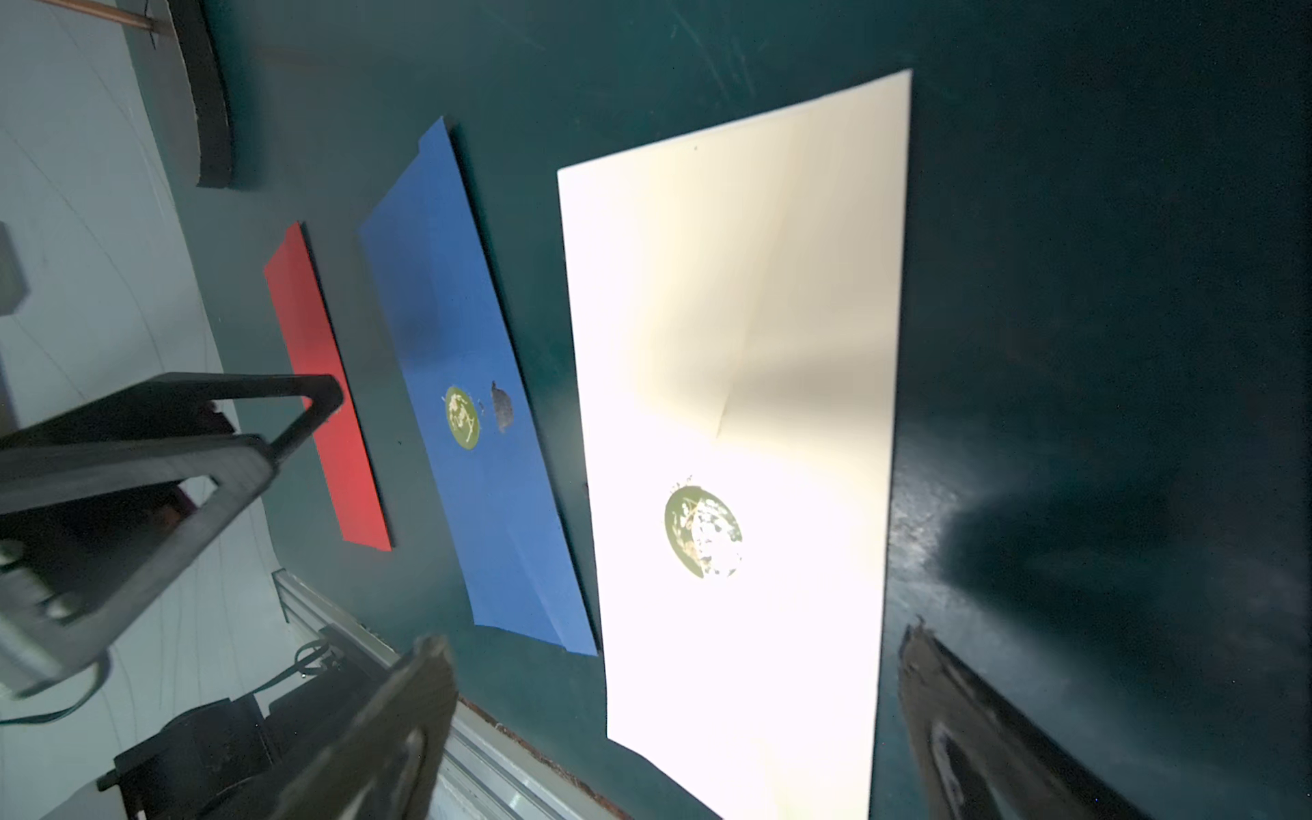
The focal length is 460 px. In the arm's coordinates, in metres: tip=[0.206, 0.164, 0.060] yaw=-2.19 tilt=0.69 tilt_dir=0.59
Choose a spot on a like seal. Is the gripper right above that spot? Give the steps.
Like seal: pixel (702, 531)
Going straight down, the gripper lands at: (778, 553)
Offset right in the image ≈ -0.025 m
Offset up in the image ≈ -0.002 m
Image right, in the arm's axes = (cos(yaw), sin(yaw)) = (cos(-2.19), sin(-2.19)) = (-0.580, -0.814)
Image up, in the arm's axes = (-sin(yaw), cos(yaw)) = (0.814, -0.580)
Move = offset right * image right + offset up * image up = -0.025 * (-0.580, -0.814) + (-0.002) * (0.814, -0.580) = (0.013, 0.022) m
New position = tip + move = (0.206, 0.164) + (0.013, 0.022) = (0.219, 0.186) m
Length of the move = sqrt(0.013^2 + 0.022^2) = 0.026 m
Lined up (within 0.02 m)? 0.026 >= 0.02, so no
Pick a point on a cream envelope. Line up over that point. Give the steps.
Cream envelope: pixel (739, 320)
Going straight down, the gripper lands at: (778, 553)
Offset right in the image ≈ -0.015 m
Offset up in the image ≈ 0.062 m
Image right, in the arm's axes = (cos(yaw), sin(yaw)) = (cos(-2.19), sin(-2.19)) = (-0.580, -0.814)
Image up, in the arm's axes = (-sin(yaw), cos(yaw)) = (0.814, -0.580)
Move = offset right * image right + offset up * image up = -0.015 * (-0.580, -0.814) + 0.062 * (0.814, -0.580) = (0.059, -0.024) m
New position = tip + move = (0.206, 0.164) + (0.059, -0.024) = (0.265, 0.140) m
Length of the move = sqrt(0.059^2 + (-0.024)^2) = 0.064 m
Lined up before the move (within 0.02 m)? 0.064 >= 0.02, so no
